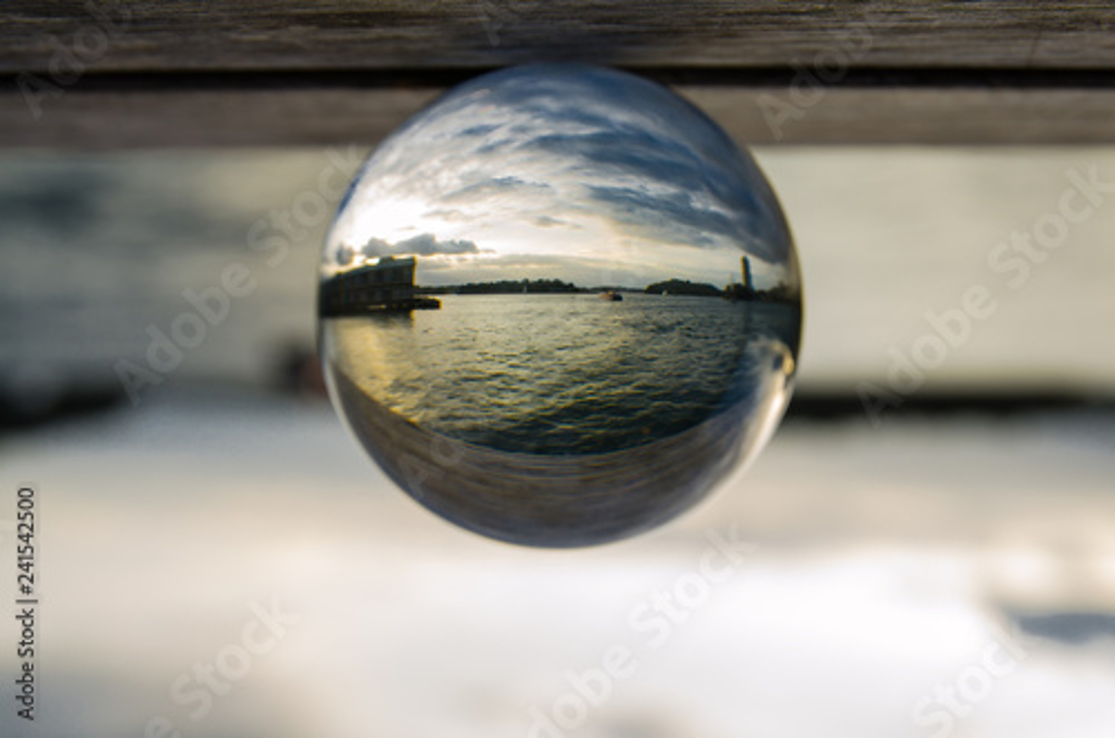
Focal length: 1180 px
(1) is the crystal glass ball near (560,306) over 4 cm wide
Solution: yep
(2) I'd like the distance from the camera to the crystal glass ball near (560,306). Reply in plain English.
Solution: In this image, the depth of the crystal glass ball near (560,306) is roughly 18.9 cm.
